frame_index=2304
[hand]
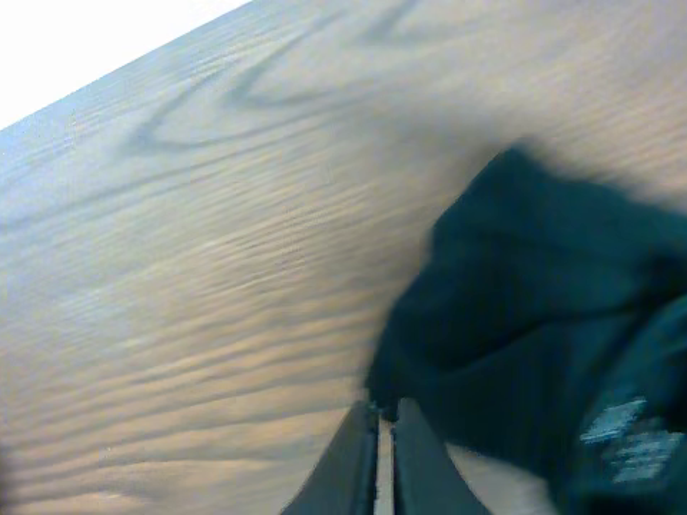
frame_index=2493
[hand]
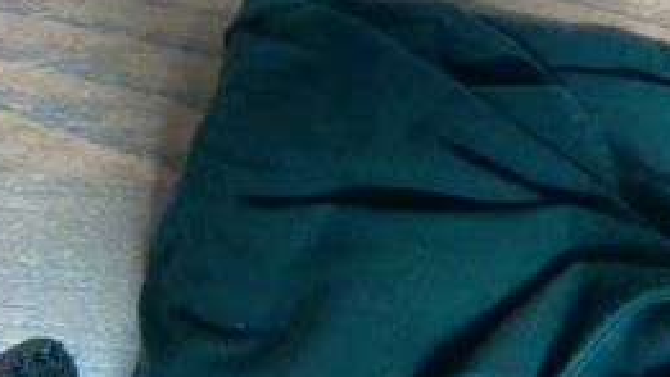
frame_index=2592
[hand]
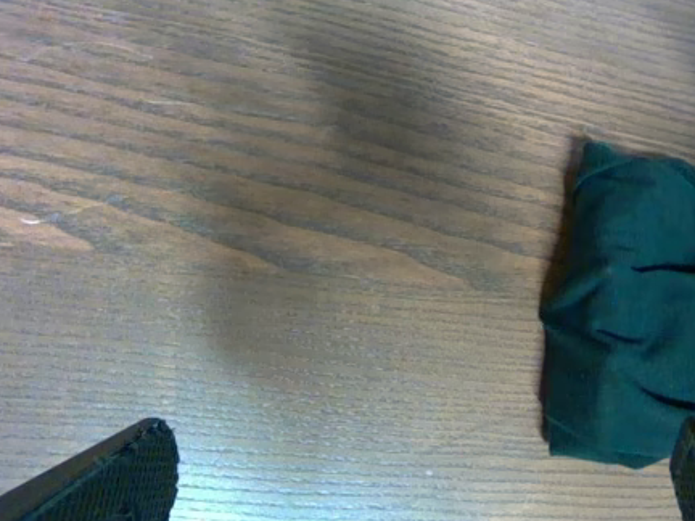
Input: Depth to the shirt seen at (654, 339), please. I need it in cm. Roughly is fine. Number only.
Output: 22
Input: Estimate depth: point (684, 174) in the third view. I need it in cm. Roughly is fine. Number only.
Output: 24
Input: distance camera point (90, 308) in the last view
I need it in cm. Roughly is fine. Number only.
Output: 22
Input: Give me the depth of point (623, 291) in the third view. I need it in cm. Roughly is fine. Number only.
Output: 22
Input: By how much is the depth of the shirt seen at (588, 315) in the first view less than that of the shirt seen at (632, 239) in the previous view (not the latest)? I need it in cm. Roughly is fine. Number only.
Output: 3
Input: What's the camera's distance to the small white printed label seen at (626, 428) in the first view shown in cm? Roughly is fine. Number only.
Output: 18
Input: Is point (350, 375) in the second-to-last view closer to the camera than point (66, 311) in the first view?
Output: Yes
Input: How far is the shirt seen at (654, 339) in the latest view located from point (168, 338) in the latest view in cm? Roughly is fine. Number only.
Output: 21
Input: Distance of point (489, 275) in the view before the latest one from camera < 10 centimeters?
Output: No
